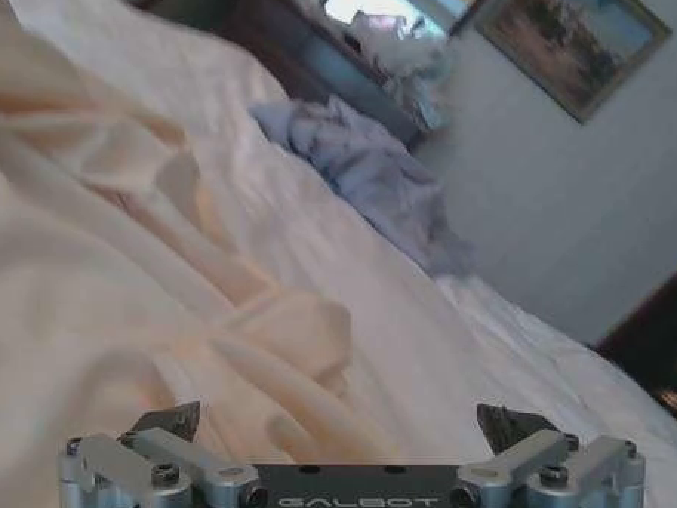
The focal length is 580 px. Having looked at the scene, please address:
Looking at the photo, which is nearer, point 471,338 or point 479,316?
point 471,338

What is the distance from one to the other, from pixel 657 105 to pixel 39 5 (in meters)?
3.36

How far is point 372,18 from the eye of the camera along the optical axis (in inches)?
119.66

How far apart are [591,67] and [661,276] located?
1.23 m

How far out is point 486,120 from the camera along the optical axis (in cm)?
333.0

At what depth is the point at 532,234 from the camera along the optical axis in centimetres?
340.9

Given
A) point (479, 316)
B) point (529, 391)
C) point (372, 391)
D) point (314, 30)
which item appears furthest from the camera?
point (314, 30)

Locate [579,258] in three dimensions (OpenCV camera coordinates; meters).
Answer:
(1.384, 0.028, 3.395)

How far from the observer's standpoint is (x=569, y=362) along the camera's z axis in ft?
3.91

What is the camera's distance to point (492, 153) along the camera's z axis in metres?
3.36

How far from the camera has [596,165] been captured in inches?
129.79

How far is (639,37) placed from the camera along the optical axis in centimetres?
315.2

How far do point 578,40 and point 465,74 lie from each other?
0.60m

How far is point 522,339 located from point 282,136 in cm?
59.8

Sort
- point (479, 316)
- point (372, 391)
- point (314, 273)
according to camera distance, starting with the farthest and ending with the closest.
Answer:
point (479, 316) → point (314, 273) → point (372, 391)

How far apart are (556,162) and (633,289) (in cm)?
86.1

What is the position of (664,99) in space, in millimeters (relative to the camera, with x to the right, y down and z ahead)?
(1733, -819, 3194)

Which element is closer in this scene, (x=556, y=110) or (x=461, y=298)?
(x=461, y=298)

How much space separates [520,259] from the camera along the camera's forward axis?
344.3 centimetres

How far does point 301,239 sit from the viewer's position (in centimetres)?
58.2

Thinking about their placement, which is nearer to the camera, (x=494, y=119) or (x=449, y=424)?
(x=449, y=424)

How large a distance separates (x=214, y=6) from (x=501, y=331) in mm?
2731

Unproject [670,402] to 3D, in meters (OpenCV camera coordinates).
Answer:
(1.231, 0.552, 2.175)
